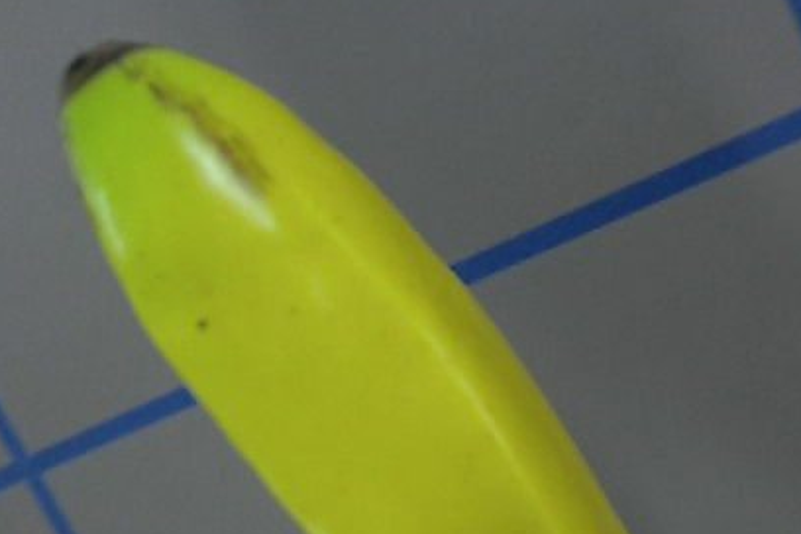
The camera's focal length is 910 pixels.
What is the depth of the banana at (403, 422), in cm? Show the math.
Real size ≈ 3.9 cm
Endpoints: (283, 506), (509, 349)
Size in the image = √((509 − 283)² + (506 − 349)²) = 275 px
Distance from the camera = focal length × real size ÷ size in the image = 910 × 3.9 ÷ 275 = 12.9 cm
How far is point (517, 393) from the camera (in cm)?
12.3
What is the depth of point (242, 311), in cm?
12.1
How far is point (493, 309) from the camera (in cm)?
35.2
